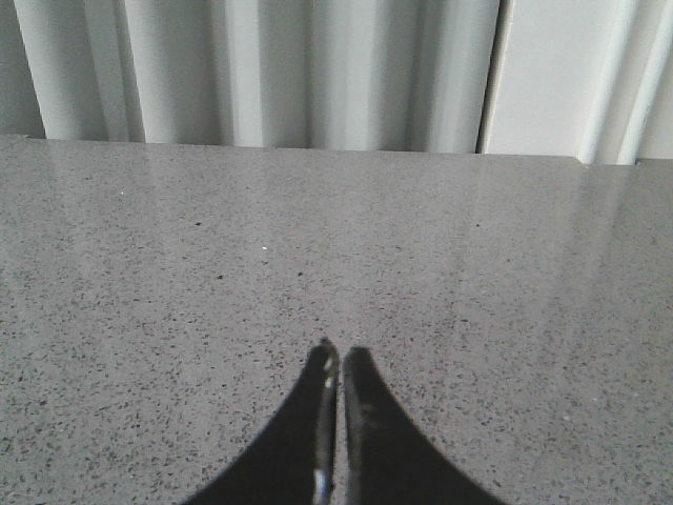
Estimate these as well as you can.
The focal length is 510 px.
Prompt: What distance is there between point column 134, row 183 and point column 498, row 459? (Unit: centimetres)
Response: 43.4 centimeters

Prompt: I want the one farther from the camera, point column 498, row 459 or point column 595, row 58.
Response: Point column 595, row 58

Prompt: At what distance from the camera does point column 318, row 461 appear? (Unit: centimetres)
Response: 7.1 centimeters

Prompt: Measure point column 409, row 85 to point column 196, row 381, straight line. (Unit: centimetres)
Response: 46.4 centimeters

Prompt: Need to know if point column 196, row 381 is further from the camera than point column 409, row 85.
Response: No

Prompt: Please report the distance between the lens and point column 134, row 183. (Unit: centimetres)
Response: 53.1 centimeters

